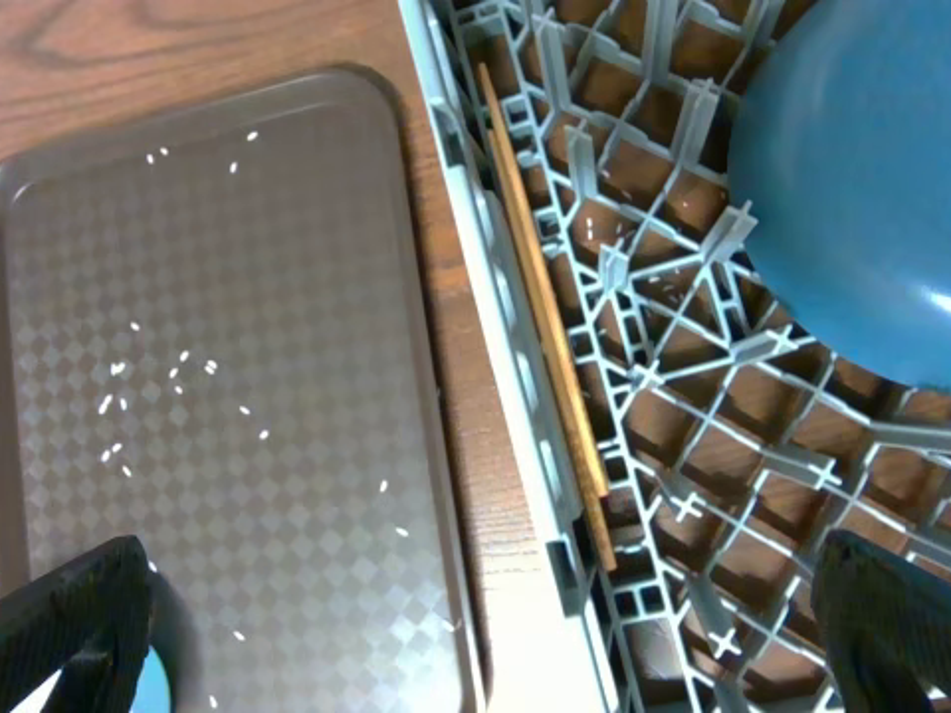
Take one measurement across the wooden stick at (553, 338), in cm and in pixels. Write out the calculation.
Physical size ≈ 27.4 cm
Edges: (480, 66), (615, 568)
Apparent size = √((615 − 480)² + (568 − 66)²) = 520 px
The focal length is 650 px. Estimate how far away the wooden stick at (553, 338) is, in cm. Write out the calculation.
Distance from the camera = focal length × physical size ÷ apparent size = 650 × 27.4 ÷ 520 = 34.2 cm
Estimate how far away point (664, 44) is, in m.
0.309
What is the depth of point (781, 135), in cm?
25.9
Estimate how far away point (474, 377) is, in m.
0.362
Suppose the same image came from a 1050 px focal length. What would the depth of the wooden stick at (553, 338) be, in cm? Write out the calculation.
Distance from the camera = focal length × physical size ÷ apparent size = 1050 × 27.4 ÷ 520 = 55.3 cm
